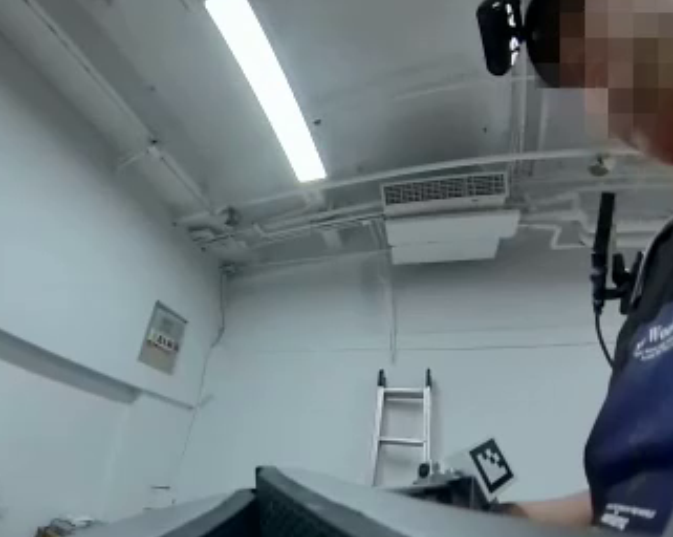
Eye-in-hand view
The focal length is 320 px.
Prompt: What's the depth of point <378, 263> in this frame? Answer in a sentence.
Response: From where the picture was taken, point <378, 263> is about 3.07 meters away.

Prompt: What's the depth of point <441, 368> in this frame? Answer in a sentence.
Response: From where the picture was taken, point <441, 368> is about 2.39 meters away.

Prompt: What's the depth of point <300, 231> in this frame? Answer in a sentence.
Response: From where the picture was taken, point <300, 231> is about 2.93 meters away.

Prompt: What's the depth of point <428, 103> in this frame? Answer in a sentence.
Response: From where the picture was taken, point <428, 103> is about 2.17 meters away.

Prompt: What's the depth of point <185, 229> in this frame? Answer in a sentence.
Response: From where the picture was taken, point <185, 229> is about 2.76 meters away.

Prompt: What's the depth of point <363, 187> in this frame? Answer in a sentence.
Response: From where the picture was taken, point <363, 187> is about 2.76 meters away.

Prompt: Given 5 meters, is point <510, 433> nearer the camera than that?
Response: Yes.

